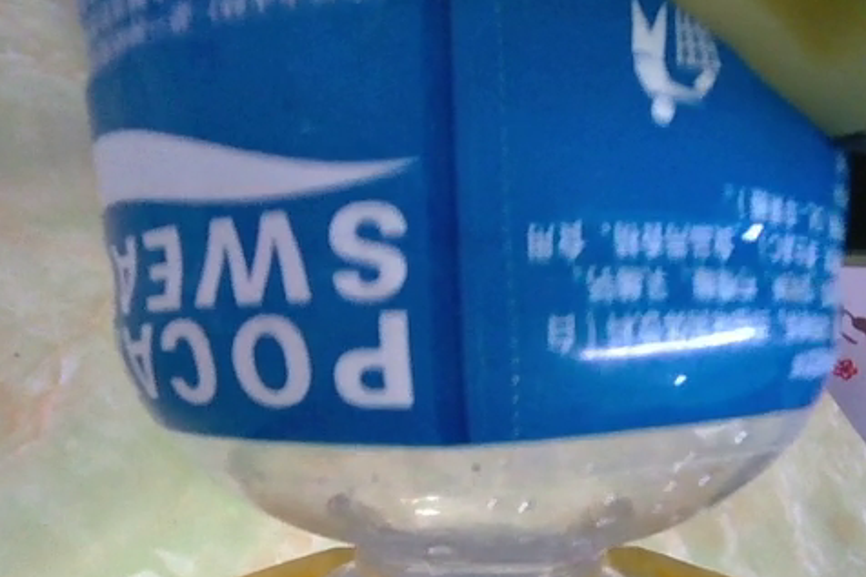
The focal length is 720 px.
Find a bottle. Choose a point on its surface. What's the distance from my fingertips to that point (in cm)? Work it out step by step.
Where the fingertips would meet: at (481, 539), depth ≈ 9.5 cm
Bottle: at (475, 244), depth ≈ 5.5 cm
Forward = object depth − fingertip depth = 5.5 − 9.5 = -4.0 cm
Right of the fingertips ≈ -0.1 cm
Down from the fingertips ≈ -3.5 cm
Straight-line distance = √(forward² + right² + down²) = √((-4.0)² + (-0.1)² + (-3.5)²) = 5.3 cm
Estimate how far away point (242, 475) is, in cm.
6.6
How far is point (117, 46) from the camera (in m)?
0.063
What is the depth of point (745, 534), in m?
0.416
